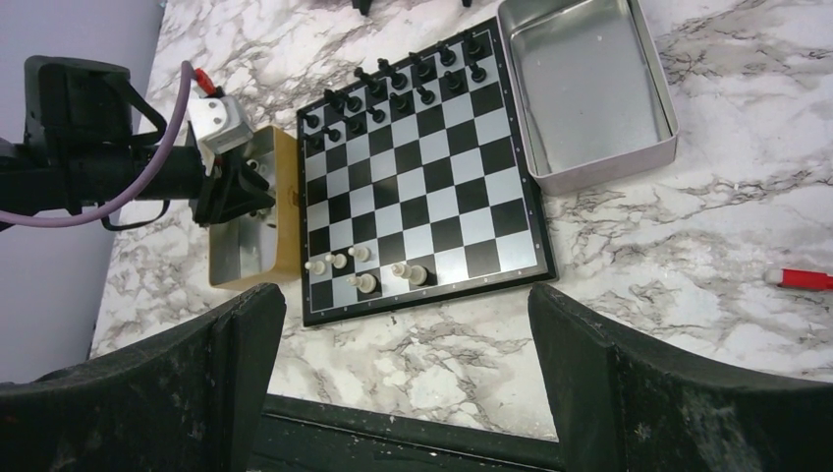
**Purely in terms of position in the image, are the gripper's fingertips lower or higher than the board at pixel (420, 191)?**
Lower.

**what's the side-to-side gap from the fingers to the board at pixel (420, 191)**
Right: 0.7 cm.

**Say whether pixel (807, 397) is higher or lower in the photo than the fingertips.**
Lower.

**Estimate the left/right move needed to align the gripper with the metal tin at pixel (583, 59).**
Right: 16.2 cm.

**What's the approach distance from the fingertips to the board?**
Approximately 23.9 cm.

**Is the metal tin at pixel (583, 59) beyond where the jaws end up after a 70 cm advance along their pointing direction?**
No.

